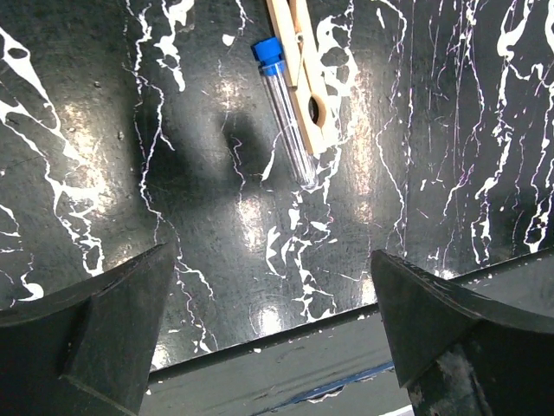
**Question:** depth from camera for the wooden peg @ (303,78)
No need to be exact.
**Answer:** Roughly 7 in from the viewpoint.

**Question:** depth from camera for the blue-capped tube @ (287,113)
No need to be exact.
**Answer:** Roughly 8 in from the viewpoint.

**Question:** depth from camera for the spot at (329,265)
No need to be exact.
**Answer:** Roughly 10 in from the viewpoint.

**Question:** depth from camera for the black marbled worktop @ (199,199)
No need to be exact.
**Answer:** Roughly 8 in from the viewpoint.

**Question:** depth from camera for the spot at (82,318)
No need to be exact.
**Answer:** Roughly 3 in from the viewpoint.

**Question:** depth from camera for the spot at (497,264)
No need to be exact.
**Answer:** Roughly 12 in from the viewpoint.

